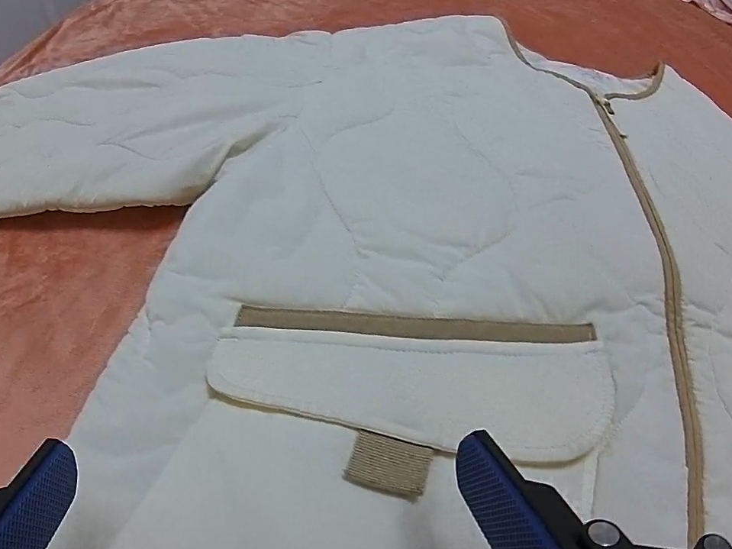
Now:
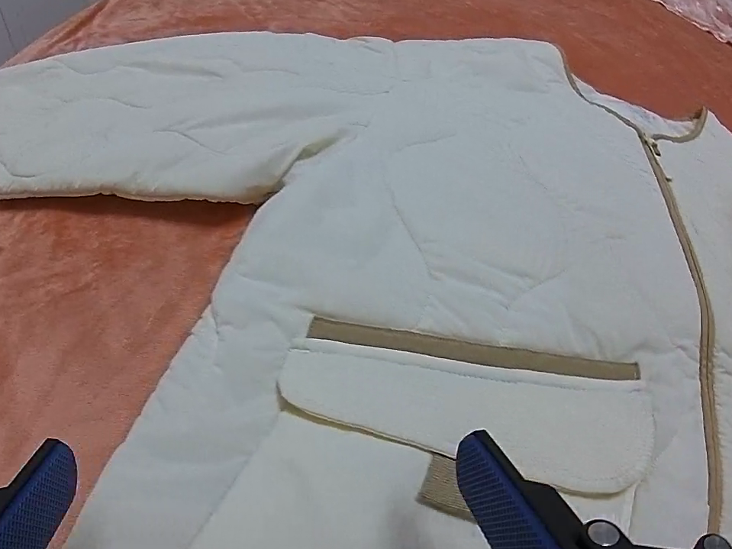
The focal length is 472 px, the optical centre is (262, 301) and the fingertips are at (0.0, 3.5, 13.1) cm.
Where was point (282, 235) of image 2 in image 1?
[211, 230]
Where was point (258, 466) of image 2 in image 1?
[184, 454]
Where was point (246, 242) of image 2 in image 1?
[178, 241]
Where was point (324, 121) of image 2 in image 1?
[254, 117]
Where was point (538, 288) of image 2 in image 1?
[476, 256]
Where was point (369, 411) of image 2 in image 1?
[296, 393]
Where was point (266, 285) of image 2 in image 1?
[195, 280]
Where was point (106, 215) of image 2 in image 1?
[55, 230]
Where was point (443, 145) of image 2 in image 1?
[375, 126]
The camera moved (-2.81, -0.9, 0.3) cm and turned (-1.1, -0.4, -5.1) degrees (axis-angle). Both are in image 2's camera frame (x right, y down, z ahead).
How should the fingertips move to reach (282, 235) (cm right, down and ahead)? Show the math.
Same point in image 1: (211, 230)
Lens distortion: small
Without the rotation = (211, 230) rotated by (1.1, 0.4, 5.1) degrees = (221, 217)
Disparity in x = 221 − 282 = -61 px
Pixels from centre = 221 − 262 = -41 px
Depth = (focal length × move right − pixels from centre × move ahead) / disparity = (472 × (-2.81) − (-41) × 0.3) / (-61) = (-1326.32 − (-12.3)) / (-61) = -1314.02 / (-61) = 21.5 cm
Right of the camera = (x − centre x) × depth / focal length = (282 − 262) × 21.5 / 472 = 0.9 cm
Down from the camera = (y − centre y) × depth / focal length = (235 − 301) × 21.5 / 472 = -3.0 cm
From the fingertips = (right, down, depth) − fingertips = (0.9, -3.0, 21.5) − (0.0, 3.5, 13.1) = (0.9, -6.5, 8.4) cm
Would closing now pinch that exact spot? no
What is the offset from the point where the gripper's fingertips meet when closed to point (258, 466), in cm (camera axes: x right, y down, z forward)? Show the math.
Same point in image 1: (184, 454)
Lens distortion: small
Without the rotation = (184, 454) rotated by (1.1, 0.4, 5.1) degrees = (175, 437)
Disparity in x = 175 − 258 = -83 px
Pixels from centre = 175 − 262 = -87 px
Depth = (focal length × move right − pixels from centre × move ahead) / disparity = (472 × (-2.81) − (-87) × 0.3) / (-83) = (-1326.32 − (-26.1)) / (-83) = -1300.22 / (-83) = 15.7 cm
Right of the camera ≈ -0.2 cm
Down from the camera ≈ 5.8 cm
From the fingertips = (right, down, depth) − fingertips = (-0.2, 5.8, 15.7) − (0.0, 3.5, 13.1) = (-0.2, 2.3, 2.6) cm
Would closing now pinch that exact spot? no
